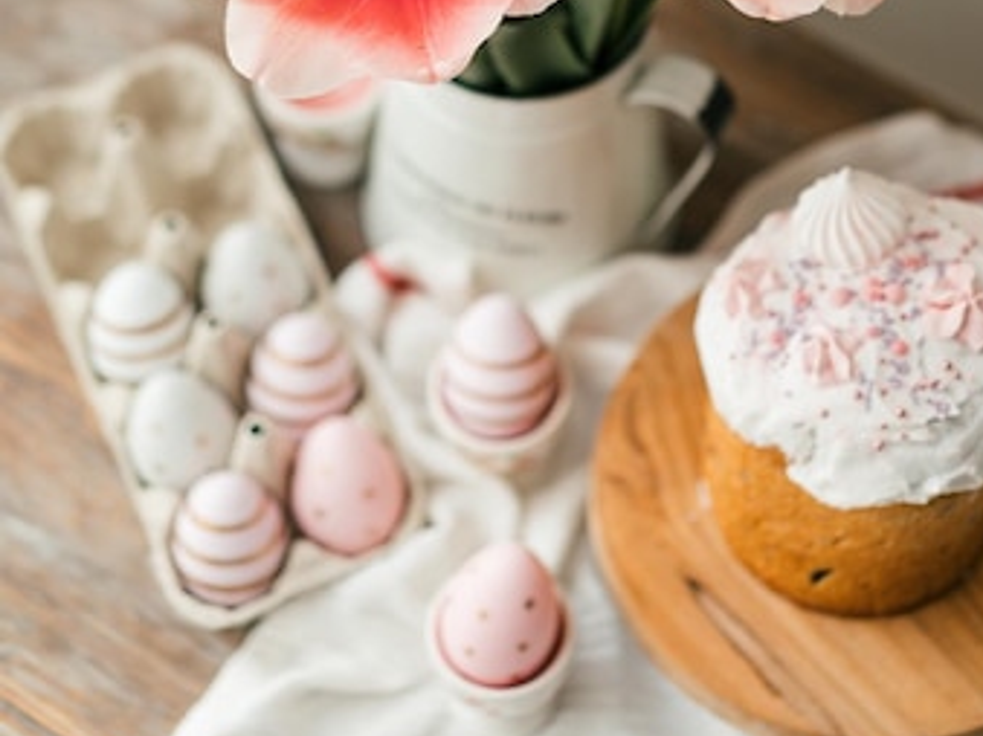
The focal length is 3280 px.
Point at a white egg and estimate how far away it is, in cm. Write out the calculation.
Position in the image: (230, 537)
Edges: (224, 607), (233, 470)
Size in the image = √((233 − 224)² + (607 − 470)²) = 137 px
Actual size ≈ 4.9 cm
Distance from the camera = focal length × actual size / size in the image = 3280 × 4.9 / 137 = 117.3 cm
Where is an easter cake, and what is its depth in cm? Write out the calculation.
Position in the image: (868, 389)
Edges: (833, 609), (897, 186)
Size in the image = √((897 − 833)² + (609 − 186)²) = 428 px
Actual size ≈ 14.4 cm
Distance from the camera = focal length × actual size / size in the image = 3280 × 14.4 / 428 = 110.4 cm
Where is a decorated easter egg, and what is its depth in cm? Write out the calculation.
Position in the image: (346, 488)
Edges: (334, 415), (358, 552)
Size in the image = √((358 − 334)² + (552 − 415)²) = 139 px
Actual size ≈ 5.0 cm
Distance from the camera = focal length × actual size / size in the image = 3280 × 5.0 / 139 = 118.0 cm
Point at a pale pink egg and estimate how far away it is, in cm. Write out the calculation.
Position in the image: (497, 369)
Edges: (491, 294), (503, 436)
Size in the image = √((503 − 491)² + (436 − 294)²) = 143 px
Actual size ≈ 5.2 cm
Distance from the camera = focal length × actual size / size in the image = 3280 × 5.2 / 143 = 119.3 cm
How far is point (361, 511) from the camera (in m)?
1.192
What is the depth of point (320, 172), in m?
1.328
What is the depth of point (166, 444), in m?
1.195
